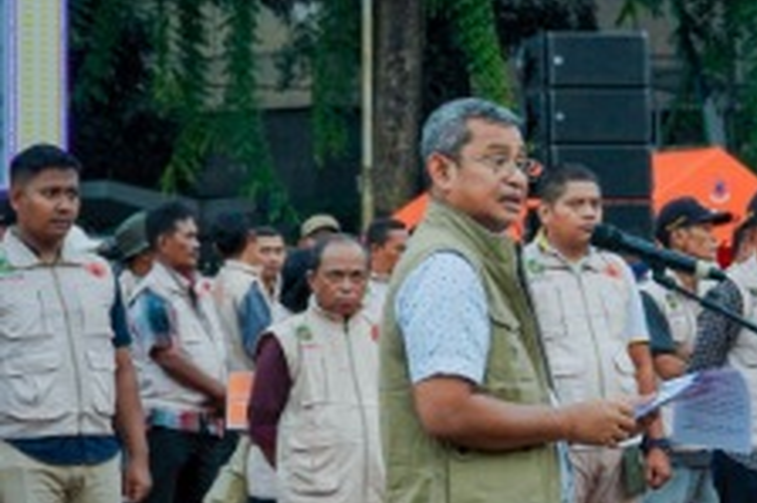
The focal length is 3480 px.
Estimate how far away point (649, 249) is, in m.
8.246
